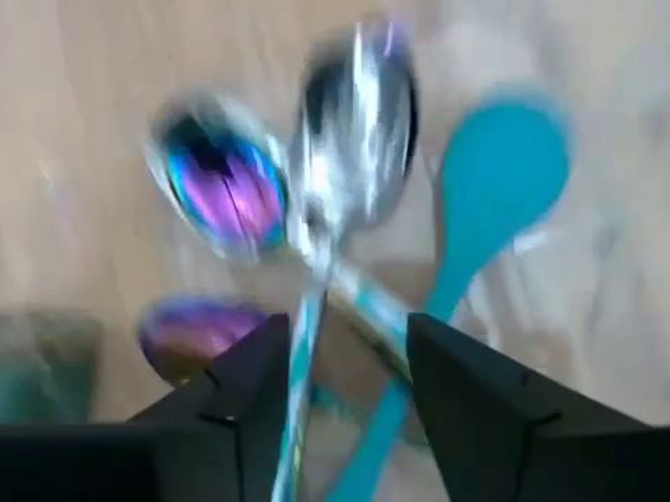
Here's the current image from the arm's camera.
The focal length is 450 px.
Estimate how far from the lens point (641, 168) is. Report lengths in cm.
Approx. 14.0 centimeters

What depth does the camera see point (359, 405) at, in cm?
Approx. 13.9 centimeters

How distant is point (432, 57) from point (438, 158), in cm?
Approx. 3.4 centimeters

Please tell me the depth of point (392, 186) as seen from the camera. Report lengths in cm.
Approx. 13.3 centimeters

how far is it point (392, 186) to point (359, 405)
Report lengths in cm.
Approx. 6.7 centimeters

